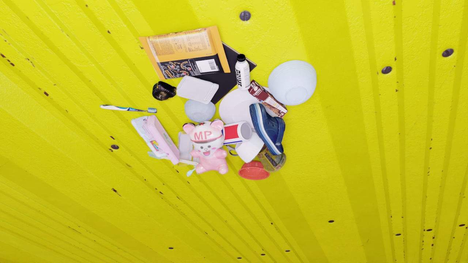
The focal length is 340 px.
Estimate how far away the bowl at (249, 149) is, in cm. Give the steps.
Opposite edges: (239, 156), (261, 139)
True size: about 10.1 cm
Apparent size = sqrt((261 - 239)^2 + (156 - 139)^2) = 28 px
Depth = focal length * true size / apparent size = 340 * 10.1 / 28 = 122.6 cm
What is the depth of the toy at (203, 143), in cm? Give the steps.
Opposite edges: (205, 121), (205, 172)
True size: about 17.5 cm
Apparent size = 172 - 121 = 51 px
Depth = focal length * true size / apparent size = 340 * 17.5 / 51 = 116.7 cm
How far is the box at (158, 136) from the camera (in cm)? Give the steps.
Opposite edges: (141, 116), (174, 164)
True size: about 20.8 cm
Apparent size = sqrt((174 - 141)^2 + (164 - 116)^2) = 58 px
Depth = focal length * true size / apparent size = 340 * 20.8 / 58 = 121.9 cm
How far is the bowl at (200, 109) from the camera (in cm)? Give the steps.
Opposite edges: (184, 111), (215, 111)
True size: about 10.4 cm
Apparent size = 215 - 184 = 31 px
Depth = focal length * true size / apparent size = 340 * 10.4 / 31 = 114.1 cm
